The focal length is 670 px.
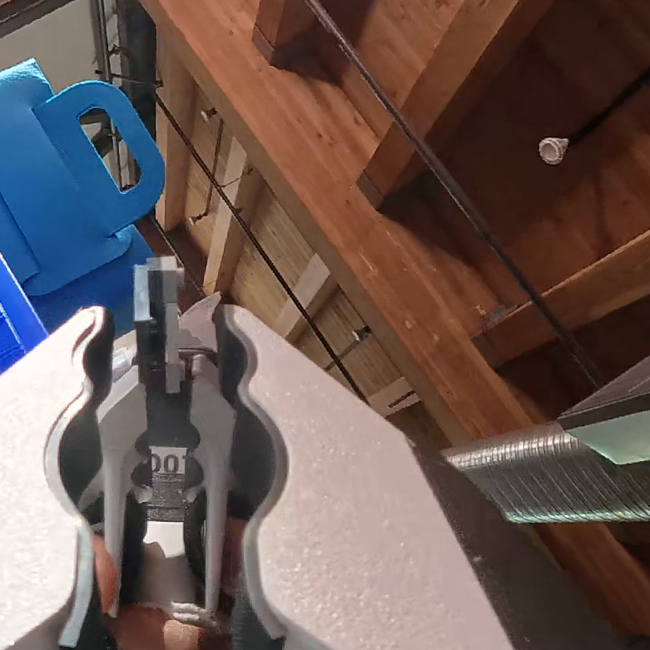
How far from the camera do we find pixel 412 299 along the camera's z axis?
14.636 ft

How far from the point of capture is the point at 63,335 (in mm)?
112

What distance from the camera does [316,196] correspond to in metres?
4.483

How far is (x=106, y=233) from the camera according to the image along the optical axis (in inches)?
29.24

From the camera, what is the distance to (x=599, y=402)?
256.6cm

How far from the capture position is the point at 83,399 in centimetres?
9.7

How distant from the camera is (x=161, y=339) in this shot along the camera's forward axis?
0.144 metres
